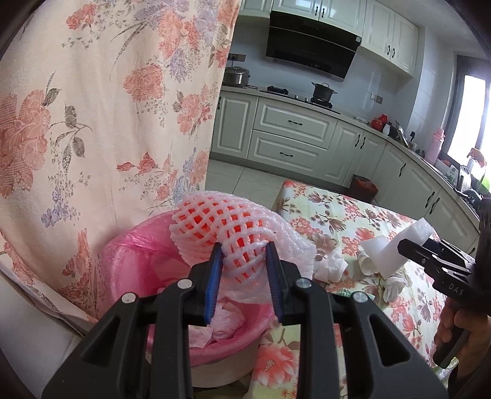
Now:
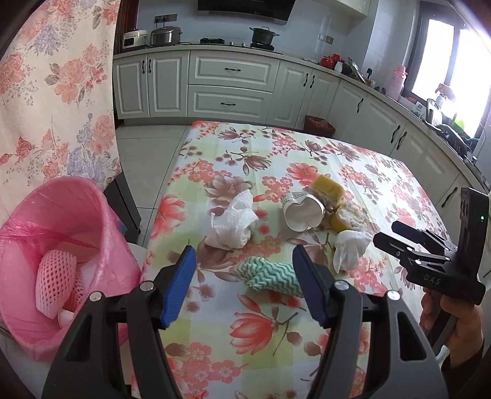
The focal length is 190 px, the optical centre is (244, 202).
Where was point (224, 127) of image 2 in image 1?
[310, 190]
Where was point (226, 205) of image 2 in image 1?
[323, 254]
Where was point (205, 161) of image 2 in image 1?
[304, 218]
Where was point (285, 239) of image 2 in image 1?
[357, 280]
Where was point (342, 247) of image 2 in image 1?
[390, 287]
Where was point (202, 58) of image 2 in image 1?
[269, 106]
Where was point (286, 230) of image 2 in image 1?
[358, 274]
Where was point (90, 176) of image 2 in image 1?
hidden
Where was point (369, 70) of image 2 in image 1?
[412, 133]
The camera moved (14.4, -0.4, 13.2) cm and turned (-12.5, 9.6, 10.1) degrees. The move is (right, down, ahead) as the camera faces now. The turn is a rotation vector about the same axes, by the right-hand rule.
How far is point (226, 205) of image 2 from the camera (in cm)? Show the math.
Match in image 1: (323, 254)
Lens distortion: too large to triangulate
Depth by eye ≈ 28.6 cm
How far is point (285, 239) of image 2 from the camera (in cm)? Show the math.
Match in image 1: (357, 280)
Lens distortion: too large to triangulate
Depth by eye ≈ 26.1 cm
